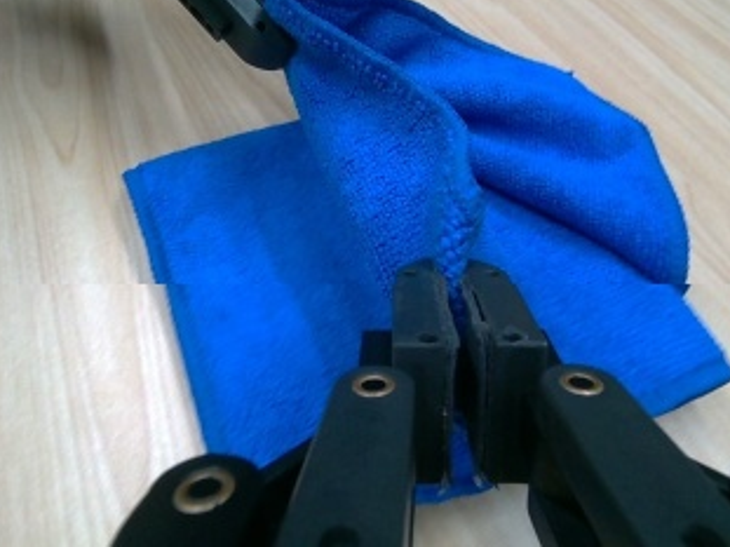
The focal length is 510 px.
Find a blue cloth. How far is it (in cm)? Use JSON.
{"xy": [451, 158], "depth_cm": 12.1}
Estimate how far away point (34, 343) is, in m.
0.158
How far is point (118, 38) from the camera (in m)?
0.245
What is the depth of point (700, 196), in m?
0.216
